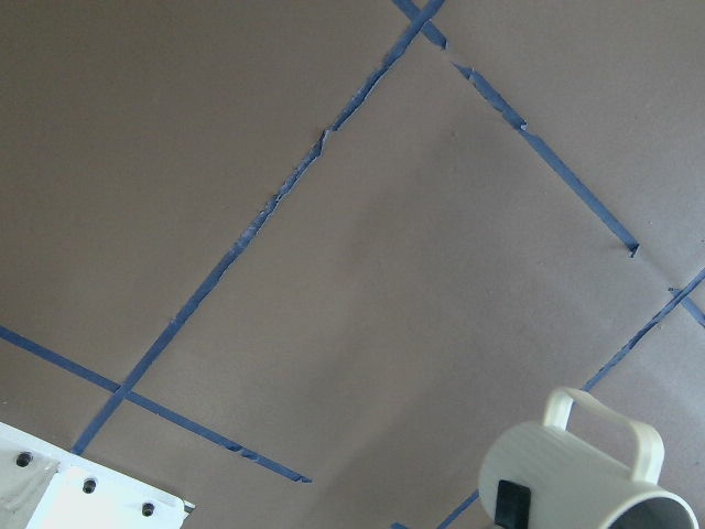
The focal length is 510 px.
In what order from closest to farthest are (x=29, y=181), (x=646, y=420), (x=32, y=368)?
(x=29, y=181) < (x=32, y=368) < (x=646, y=420)

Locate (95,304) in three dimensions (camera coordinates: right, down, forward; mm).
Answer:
(-210, 30, 416)

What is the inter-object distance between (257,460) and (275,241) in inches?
9.07

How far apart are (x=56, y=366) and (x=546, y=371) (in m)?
0.467

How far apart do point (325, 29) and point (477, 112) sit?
0.138 meters

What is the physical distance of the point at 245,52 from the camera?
1.206 ft

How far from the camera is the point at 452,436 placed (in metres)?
0.549

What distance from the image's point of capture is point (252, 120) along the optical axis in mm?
386

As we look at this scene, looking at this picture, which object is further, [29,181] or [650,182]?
[650,182]

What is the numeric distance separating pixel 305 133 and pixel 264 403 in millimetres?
253

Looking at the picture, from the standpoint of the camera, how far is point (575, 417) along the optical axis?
1.884 feet

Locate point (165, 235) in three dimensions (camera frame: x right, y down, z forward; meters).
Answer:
(-0.148, -0.026, 0.406)

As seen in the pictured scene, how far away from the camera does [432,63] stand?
39.6cm

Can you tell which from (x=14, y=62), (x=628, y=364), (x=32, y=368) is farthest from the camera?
(x=628, y=364)

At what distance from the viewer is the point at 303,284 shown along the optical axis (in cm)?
44.6

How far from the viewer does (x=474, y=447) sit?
0.561 m

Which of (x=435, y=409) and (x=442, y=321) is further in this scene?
(x=435, y=409)

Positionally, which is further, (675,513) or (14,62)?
(14,62)

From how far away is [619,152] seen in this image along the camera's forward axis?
458mm

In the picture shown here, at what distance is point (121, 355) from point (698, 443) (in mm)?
676

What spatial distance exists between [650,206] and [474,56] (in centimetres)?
23.3

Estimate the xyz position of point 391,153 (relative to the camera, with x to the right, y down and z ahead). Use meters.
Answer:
(0.031, -0.093, 0.417)

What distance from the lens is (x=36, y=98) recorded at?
0.353 m
